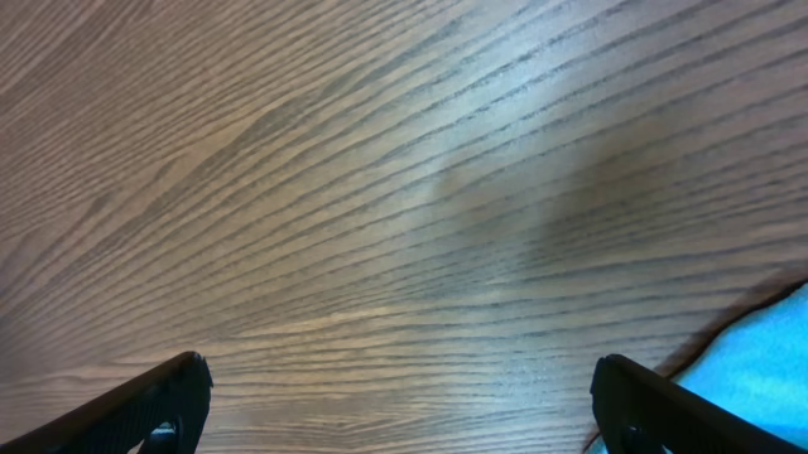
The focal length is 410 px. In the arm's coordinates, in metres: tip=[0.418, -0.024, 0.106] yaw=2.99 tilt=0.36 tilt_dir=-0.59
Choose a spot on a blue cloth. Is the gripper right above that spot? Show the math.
Blue cloth: at (748, 373)
Where the gripper would land: (476, 236)
Error right in the picture ≈ 0.116 m
Error up in the picture ≈ -0.045 m
Picture right, in the arm's axes = (cos(yaw), sin(yaw)) = (cos(2.99), sin(2.99)) = (-0.989, 0.151)
Picture up, in the arm's axes = (-sin(yaw), cos(yaw)) = (-0.151, -0.989)
Move = error right × picture right + error up × picture up = 0.116 × (-0.989, 0.151) + (-0.045) × (-0.151, -0.989) = (-0.108, 0.062) m
Target = tip + move = (0.418, -0.024) + (-0.108, 0.062) = (0.310, 0.038) m
Length of the move = √((-0.108)² + 0.062²) = 0.125 m
Lined up (within 0.02 m)? 0.125 ≥ 0.02, so no
